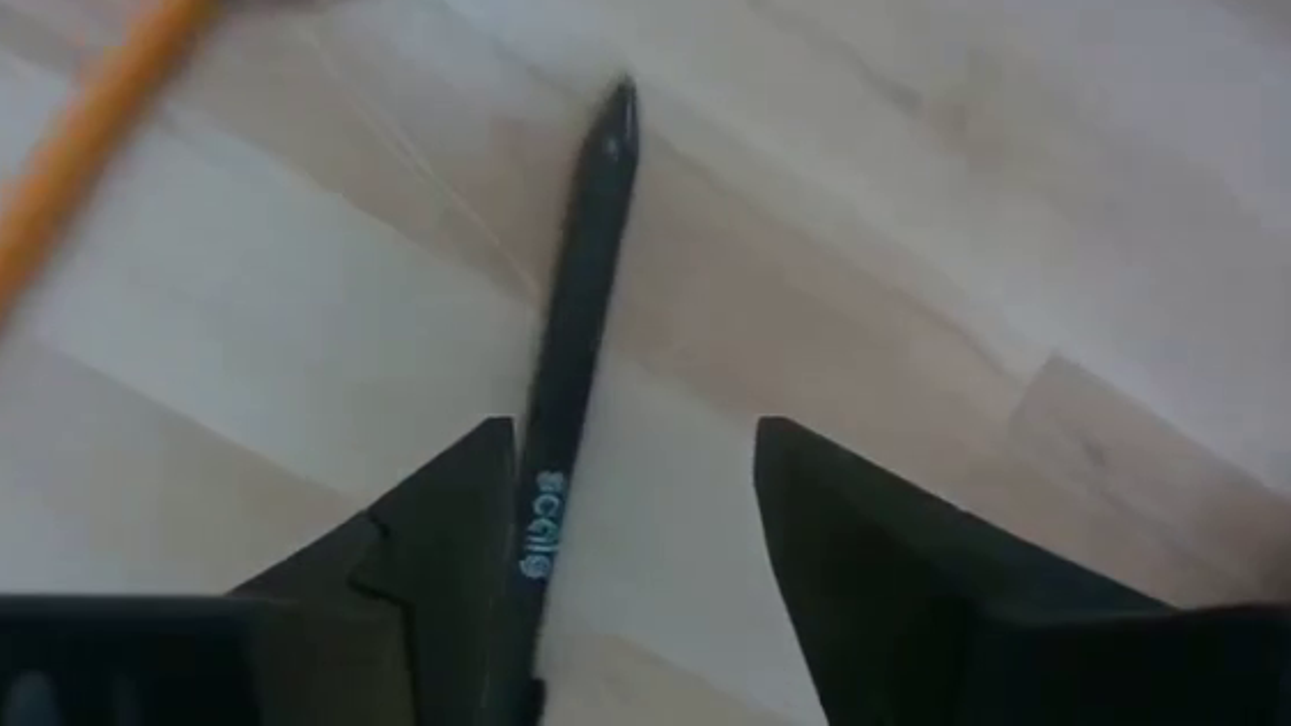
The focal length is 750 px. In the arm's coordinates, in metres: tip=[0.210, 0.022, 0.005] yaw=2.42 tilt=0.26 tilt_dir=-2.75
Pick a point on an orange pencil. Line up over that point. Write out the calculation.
Orange pencil: pixel (47, 184)
Where the gripper would land: (612, 408)
Gap right in the image ≈ -0.088 m
Gap up in the image ≈ 0.037 m
Image right, in the arm's axes = (cos(yaw), sin(yaw)) = (cos(2.42), sin(2.42)) = (-0.751, 0.661)
Image up, in the arm's axes = (-sin(yaw), cos(yaw)) = (-0.661, -0.751)
Move = gap right × image right + gap up × image up = -0.088 × (-0.751, 0.661) + 0.037 × (-0.661, -0.751) = (0.042, -0.086) m
Goal = tip + move = (0.210, 0.022) + (0.042, -0.086) = (0.252, -0.064) m
Length of the move = √(0.042² + (-0.086)²) = 0.096 m
Lined up already (within 0.02 m)? 0.096 ≥ 0.02, so no
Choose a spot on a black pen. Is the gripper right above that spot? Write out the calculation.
Black pen: pixel (575, 336)
Where the gripper would land: (612, 408)
Gap right in the image ≈ -0.006 m
Gap up in the image ≈ 0.013 m
Image right, in the arm's axes = (cos(yaw), sin(yaw)) = (cos(2.42), sin(2.42)) = (-0.751, 0.661)
Image up, in the arm's axes = (-sin(yaw), cos(yaw)) = (-0.661, -0.751)
Move = gap right × image right + gap up × image up = -0.006 × (-0.751, 0.661) + 0.013 × (-0.661, -0.751) = (-0.004, -0.014) m
Goal = tip + move = (0.210, 0.022) + (-0.004, -0.014) = (0.206, 0.008) m
Length of the move = √((-0.004)² + (-0.014)²) = 0.015 m
Lined up (within 0.02 m)? 0.015 < 0.02, so yes
